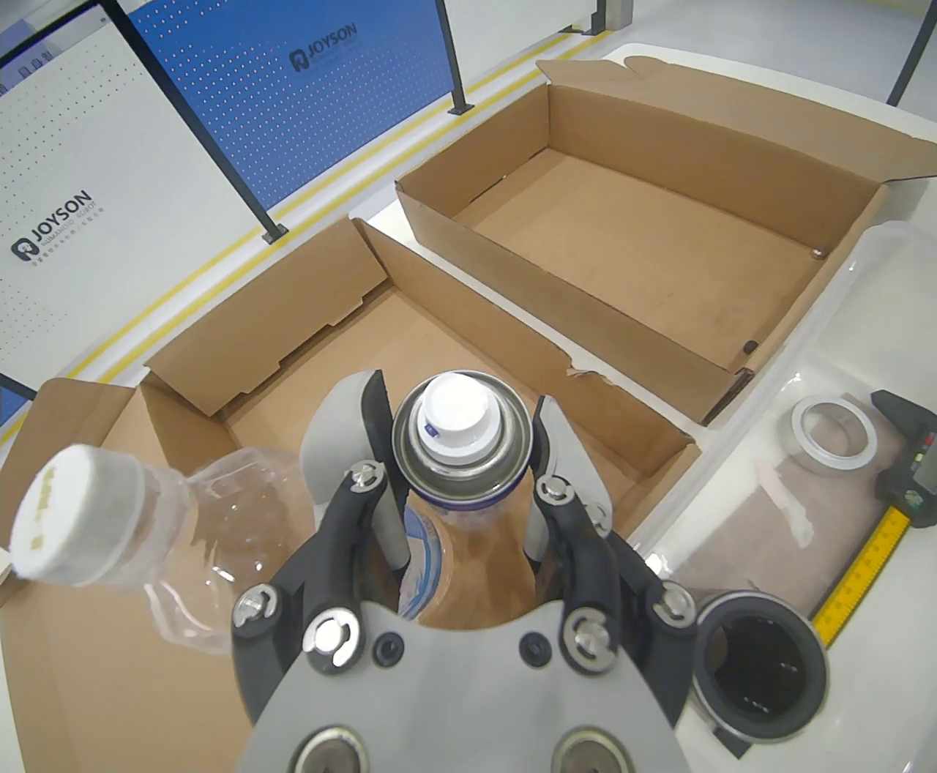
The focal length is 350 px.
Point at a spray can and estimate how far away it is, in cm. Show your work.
Pixel: (460, 468)
Edge pixels: (458, 370), (465, 511)
Size in pixels = √((465 − 458)² + (511 − 370)²) = 141 px
Actual size ≈ 4.2 cm
Depth = focal length × actual size / size in pixels = 350 × 4.2 / 141 = 10.4 cm
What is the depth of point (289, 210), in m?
1.99
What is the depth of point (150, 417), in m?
0.24
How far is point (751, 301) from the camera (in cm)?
26.1
